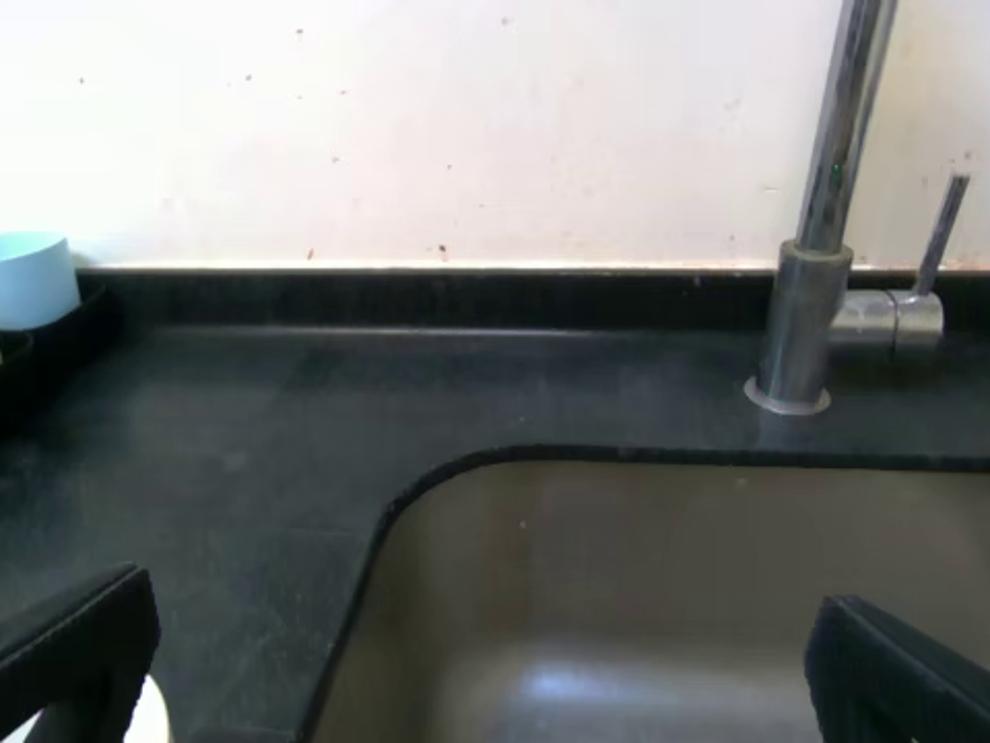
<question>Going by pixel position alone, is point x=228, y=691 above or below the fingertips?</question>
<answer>Point x=228, y=691 appears below the fingertips in the shot.</answer>
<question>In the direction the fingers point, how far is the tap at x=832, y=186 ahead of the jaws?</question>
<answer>Approx. 28.1 centimetres.</answer>
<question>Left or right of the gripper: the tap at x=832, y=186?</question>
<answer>Right, I think.</answer>
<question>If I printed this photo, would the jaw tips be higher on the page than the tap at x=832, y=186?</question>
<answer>No.</answer>
